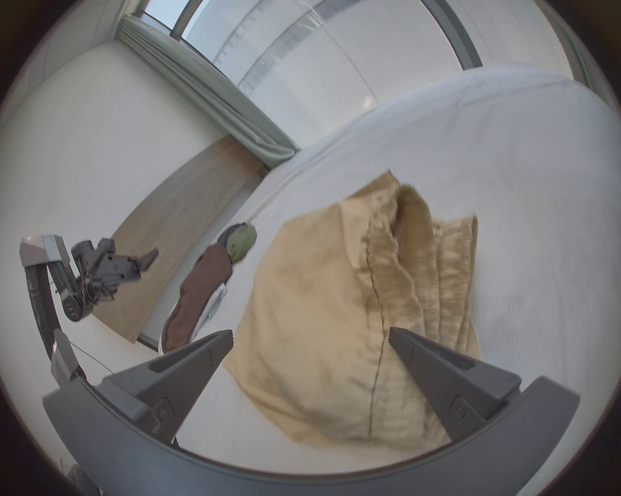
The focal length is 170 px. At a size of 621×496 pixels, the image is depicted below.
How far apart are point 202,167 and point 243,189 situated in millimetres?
329

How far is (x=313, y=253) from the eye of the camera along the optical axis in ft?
0.627

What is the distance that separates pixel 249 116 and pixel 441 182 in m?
1.294

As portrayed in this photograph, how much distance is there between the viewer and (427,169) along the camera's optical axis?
18.2 centimetres

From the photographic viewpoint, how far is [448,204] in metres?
0.134

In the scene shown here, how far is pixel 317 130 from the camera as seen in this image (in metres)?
1.051

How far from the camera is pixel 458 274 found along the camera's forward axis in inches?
3.63

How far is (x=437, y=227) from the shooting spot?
12.5 centimetres

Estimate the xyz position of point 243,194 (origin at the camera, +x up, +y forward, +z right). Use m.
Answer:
(0.393, 1.139, -0.477)

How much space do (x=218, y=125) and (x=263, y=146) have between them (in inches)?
17.10

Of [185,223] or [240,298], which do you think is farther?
[185,223]

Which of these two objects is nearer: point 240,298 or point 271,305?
point 271,305

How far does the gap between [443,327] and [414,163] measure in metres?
0.227

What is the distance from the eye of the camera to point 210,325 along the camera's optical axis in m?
0.322

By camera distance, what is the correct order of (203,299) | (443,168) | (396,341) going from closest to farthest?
(396,341), (443,168), (203,299)

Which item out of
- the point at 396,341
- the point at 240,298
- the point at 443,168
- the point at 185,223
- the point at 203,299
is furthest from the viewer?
the point at 185,223

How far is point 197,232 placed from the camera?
34.01 inches

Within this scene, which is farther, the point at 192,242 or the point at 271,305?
the point at 192,242

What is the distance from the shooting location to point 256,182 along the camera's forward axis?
4.059ft

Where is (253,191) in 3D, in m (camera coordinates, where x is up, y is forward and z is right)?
(0.395, 1.097, -0.386)

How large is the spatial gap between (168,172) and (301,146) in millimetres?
947

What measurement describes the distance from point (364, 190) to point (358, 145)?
0.977 feet

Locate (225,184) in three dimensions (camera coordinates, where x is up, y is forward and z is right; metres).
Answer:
(0.442, 1.040, -0.579)
